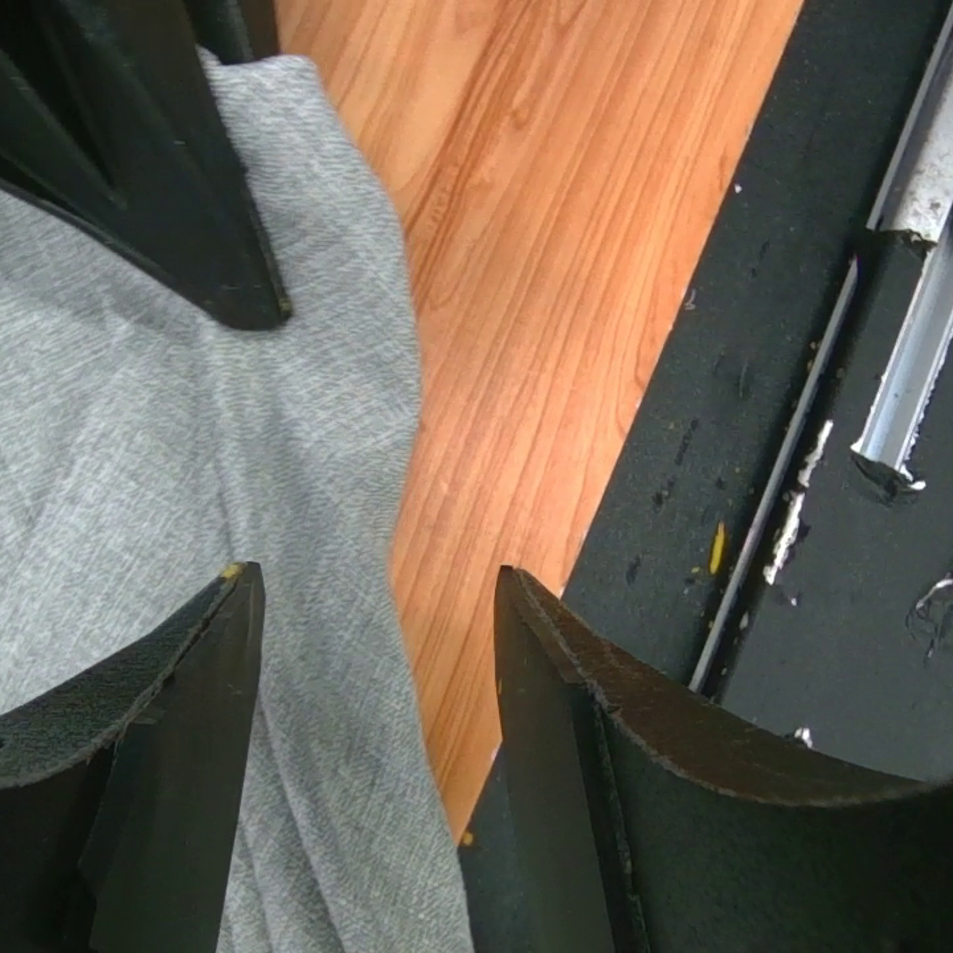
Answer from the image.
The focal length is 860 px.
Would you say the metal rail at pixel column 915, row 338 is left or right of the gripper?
Right, as far as I can tell.
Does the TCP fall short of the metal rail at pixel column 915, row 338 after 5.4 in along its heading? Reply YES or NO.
NO.
